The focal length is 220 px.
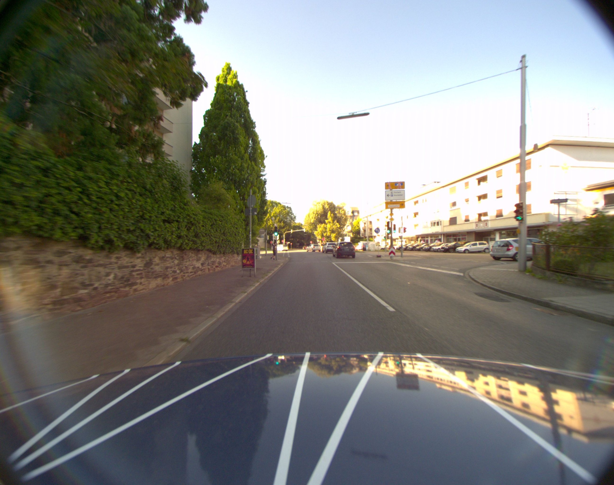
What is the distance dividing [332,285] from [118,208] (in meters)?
6.77

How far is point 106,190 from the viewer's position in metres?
4.79

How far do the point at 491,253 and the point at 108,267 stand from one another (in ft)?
67.5

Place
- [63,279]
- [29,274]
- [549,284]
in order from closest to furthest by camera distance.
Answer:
[29,274] → [63,279] → [549,284]

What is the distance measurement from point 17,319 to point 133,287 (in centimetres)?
238

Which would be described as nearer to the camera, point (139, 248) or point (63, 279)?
point (63, 279)

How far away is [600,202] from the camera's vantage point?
23400 millimetres

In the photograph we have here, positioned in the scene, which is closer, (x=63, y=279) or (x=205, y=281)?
(x=63, y=279)

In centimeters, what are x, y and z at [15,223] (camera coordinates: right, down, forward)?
(-455, -33, 336)

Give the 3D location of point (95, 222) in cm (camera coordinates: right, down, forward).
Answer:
(-454, -48, 461)

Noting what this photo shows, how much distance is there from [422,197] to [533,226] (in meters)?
24.2

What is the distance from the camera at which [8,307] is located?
3.50m

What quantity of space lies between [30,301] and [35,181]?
207 cm

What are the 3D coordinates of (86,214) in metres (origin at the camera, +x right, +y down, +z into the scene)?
(-4.60, -0.63, 4.48)

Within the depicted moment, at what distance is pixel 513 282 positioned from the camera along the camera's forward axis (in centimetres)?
815

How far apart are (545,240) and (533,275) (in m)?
2.61

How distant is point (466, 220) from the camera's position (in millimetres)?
36099

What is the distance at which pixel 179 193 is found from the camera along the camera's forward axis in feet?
23.8

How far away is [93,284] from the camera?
190 inches

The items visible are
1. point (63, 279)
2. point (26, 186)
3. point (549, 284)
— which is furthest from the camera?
point (549, 284)

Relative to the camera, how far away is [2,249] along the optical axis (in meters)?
3.44

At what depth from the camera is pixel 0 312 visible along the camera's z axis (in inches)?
133
